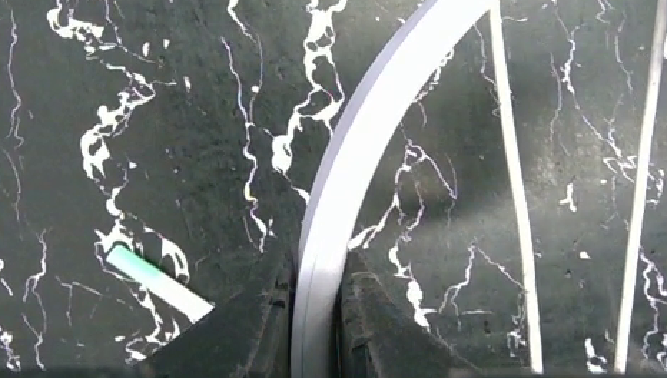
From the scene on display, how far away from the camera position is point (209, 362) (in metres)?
0.078

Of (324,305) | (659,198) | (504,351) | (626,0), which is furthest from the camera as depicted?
(504,351)

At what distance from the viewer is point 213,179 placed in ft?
1.143

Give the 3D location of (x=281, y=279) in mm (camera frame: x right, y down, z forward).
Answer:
(-10, 17, 115)

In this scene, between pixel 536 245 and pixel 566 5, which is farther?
pixel 536 245

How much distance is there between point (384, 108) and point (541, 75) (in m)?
0.245

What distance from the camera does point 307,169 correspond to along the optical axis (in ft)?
1.131

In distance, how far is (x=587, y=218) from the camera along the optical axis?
0.345 metres

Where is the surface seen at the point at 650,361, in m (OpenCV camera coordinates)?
(0.186, 0.101, 0.364)

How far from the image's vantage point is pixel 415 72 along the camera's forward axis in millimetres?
108

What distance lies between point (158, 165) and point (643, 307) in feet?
0.947

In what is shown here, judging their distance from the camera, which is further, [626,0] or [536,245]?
[536,245]

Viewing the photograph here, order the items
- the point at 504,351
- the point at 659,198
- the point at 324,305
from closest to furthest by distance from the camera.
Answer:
the point at 324,305, the point at 659,198, the point at 504,351

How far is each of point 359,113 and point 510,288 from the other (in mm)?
275

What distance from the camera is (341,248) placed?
4.45 inches

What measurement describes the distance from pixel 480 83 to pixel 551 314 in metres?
0.140

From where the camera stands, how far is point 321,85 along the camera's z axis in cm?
33.3

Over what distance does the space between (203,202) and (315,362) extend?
25.0 cm

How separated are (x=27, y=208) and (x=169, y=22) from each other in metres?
0.138

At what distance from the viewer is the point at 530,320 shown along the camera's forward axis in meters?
0.357

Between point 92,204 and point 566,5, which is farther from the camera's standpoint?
point 92,204

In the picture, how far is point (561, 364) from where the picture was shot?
367 mm

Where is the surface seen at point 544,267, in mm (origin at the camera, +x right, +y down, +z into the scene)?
(120, 44, 353)
